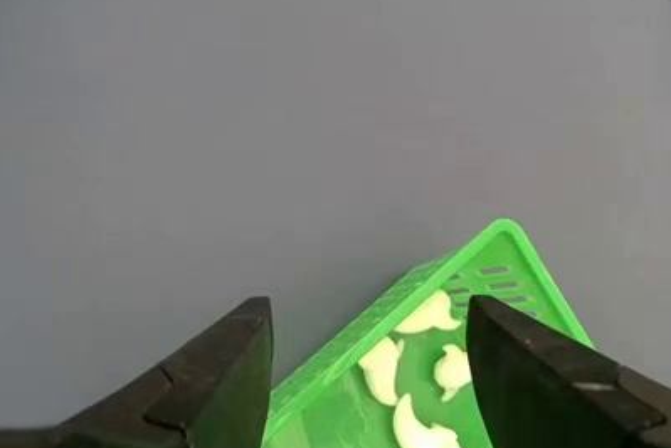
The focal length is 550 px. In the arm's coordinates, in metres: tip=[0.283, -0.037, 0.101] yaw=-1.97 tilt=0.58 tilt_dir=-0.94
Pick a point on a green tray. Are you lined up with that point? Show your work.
Green tray: at (458, 406)
Where the gripper would land: (252, 318)
Gap right in the picture: about 0.091 m
Gap up in the picture: about -0.038 m
Picture right, in the arm's axes = (cos(yaw), sin(yaw)) = (cos(-1.97), sin(-1.97)) = (-0.389, -0.921)
Picture up, in the arm's axes = (-sin(yaw), cos(yaw)) = (0.921, -0.389)
Move = gap right * picture right + gap up * picture up = 0.091 * (-0.389, -0.921) + (-0.038) * (0.921, -0.389) = (-0.070, -0.069) m
Target = tip + move = (0.283, -0.037) + (-0.070, -0.069) = (0.213, -0.106) m
Length of the move = sqrt((-0.070)^2 + (-0.069)^2) = 0.098 m
Lined up (within 0.02 m)? 0.098 >= 0.02, so no
